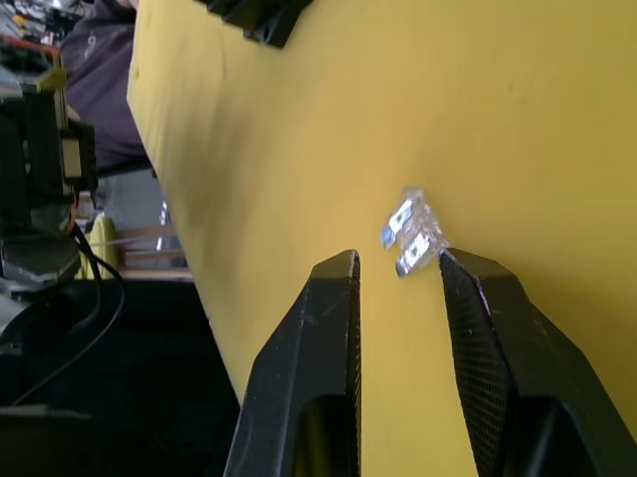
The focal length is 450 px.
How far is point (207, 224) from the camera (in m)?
0.272
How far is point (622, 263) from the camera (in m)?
0.080
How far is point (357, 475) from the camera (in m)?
0.066
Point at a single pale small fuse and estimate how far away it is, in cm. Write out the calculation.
Location: (407, 237)
Endpoints: (398, 208), (426, 264)
Span in the image = √((426 − 398)² + (264 − 208)²) = 63 px
True span ≈ 1.8 cm
Distance = focal length × true span ÷ span in the image = 450 × 1.8 ÷ 63 = 12.9 cm
